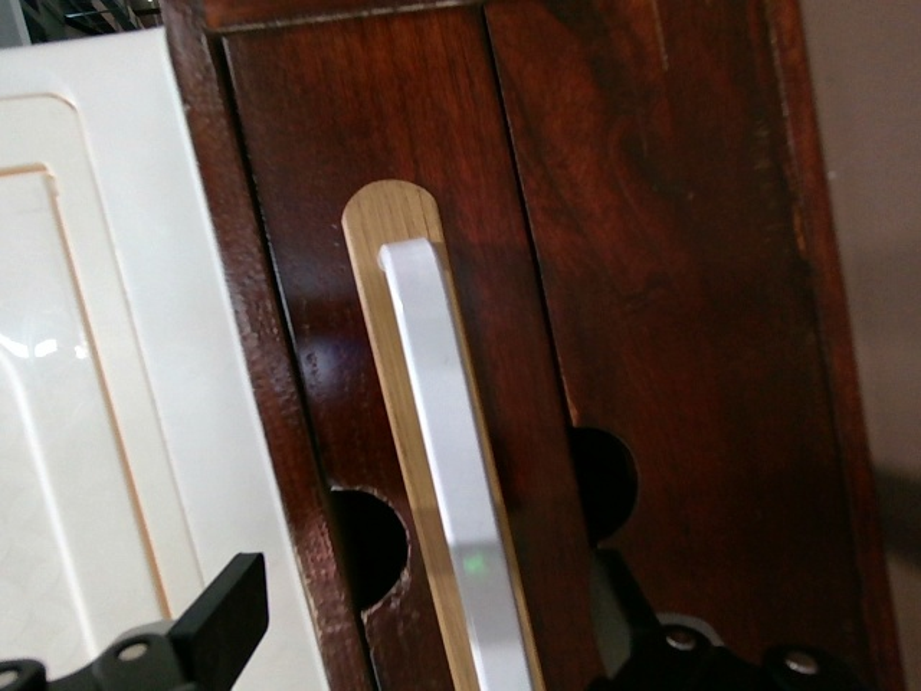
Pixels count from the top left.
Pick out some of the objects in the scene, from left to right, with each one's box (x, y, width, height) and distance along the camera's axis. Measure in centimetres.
dark wooden cabinet: [165, 0, 736, 690]; 18.1 cm
white handle: [378, 239, 154, 452]; 14.4 cm

